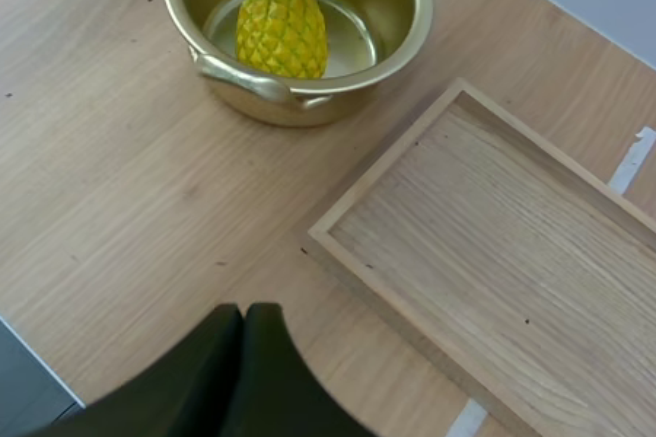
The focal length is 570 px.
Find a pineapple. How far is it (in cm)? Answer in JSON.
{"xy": [280, 24], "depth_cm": 34.1}
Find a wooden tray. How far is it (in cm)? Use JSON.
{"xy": [617, 351], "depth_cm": 32.5}
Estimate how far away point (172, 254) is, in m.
0.328
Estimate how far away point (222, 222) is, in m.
0.341
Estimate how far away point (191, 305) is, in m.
0.316
